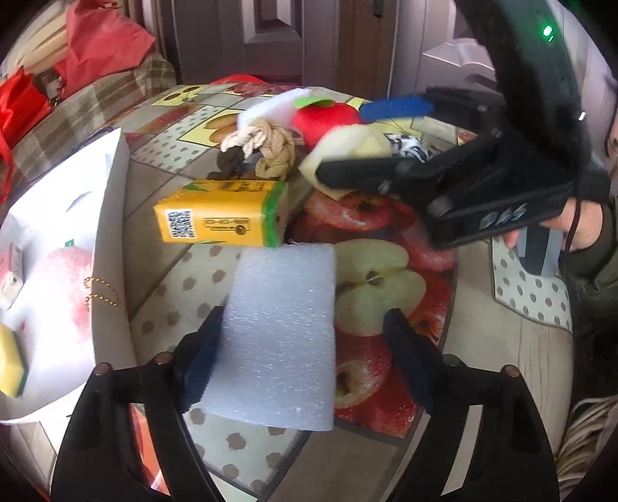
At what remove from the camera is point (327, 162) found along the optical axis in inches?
4.50

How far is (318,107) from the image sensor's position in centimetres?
17.7

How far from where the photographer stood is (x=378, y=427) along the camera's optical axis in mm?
85

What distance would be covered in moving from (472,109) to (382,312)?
14.1 cm

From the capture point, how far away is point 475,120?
4.18 inches

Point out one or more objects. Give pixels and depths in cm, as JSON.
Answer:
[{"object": "tissue pack", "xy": [224, 214], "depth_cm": 11.1}]

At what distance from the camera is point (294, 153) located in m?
0.155

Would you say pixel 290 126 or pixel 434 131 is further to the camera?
pixel 434 131

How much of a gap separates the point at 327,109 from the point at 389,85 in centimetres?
33.6

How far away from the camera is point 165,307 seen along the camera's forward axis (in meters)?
0.119

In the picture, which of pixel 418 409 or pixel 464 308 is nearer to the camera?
pixel 418 409

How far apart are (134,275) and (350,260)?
14.3cm

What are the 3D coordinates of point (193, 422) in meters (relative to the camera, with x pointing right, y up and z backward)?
(-0.054, -0.081, -0.083)

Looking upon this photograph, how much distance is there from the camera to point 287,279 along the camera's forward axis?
0.107 meters

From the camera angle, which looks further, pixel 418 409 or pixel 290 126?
pixel 290 126

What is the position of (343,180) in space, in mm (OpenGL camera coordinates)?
(19, 35, -112)

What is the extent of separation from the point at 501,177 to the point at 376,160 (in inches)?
2.22

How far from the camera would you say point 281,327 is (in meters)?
0.093
